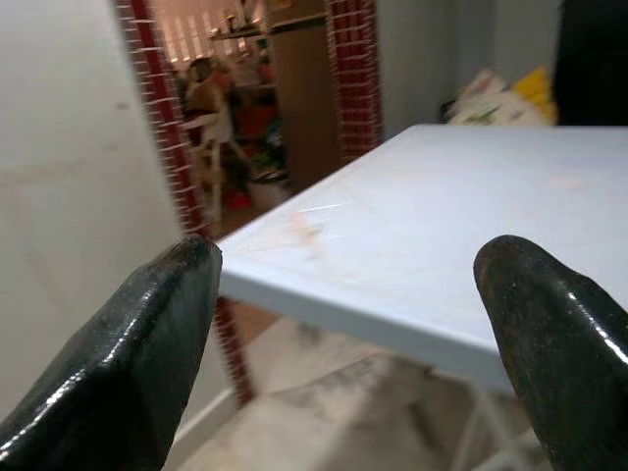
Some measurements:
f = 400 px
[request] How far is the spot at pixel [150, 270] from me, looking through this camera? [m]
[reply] About 0.076 m.
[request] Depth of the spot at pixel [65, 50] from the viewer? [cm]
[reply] Estimated at 75.6 cm.
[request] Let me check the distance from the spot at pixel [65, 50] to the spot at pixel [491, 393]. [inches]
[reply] approx 37.6 in
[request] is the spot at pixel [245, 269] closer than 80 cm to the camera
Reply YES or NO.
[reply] YES.
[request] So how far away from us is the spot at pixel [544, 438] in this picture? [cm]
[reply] The depth is 7.3 cm.
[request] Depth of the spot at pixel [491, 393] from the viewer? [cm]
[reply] The camera is 58.3 cm from the spot at pixel [491, 393].
